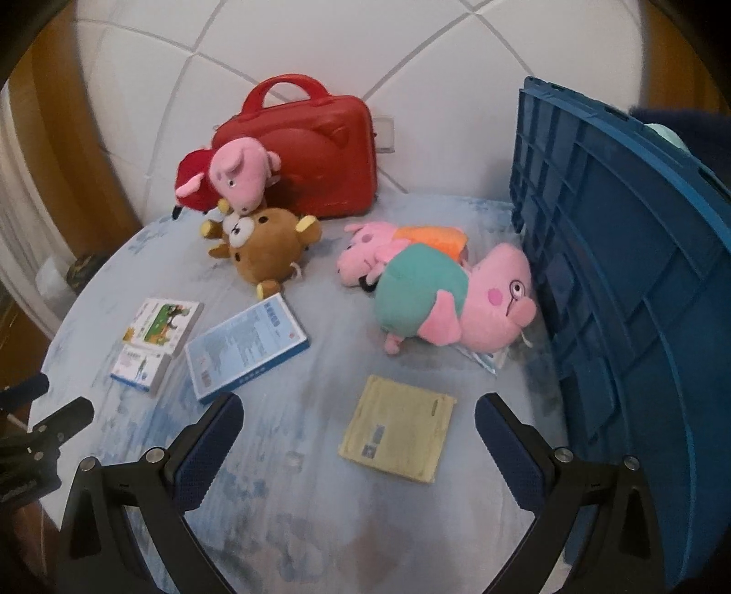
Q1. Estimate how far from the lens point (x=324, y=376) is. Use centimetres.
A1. 33.2cm

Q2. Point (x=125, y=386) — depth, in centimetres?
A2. 32.9cm

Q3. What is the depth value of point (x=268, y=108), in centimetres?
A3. 38.3cm

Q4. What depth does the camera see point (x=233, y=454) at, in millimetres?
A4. 271mm

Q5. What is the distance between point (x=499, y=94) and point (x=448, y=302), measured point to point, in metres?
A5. 0.475m

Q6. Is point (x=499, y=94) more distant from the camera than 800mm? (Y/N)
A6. N

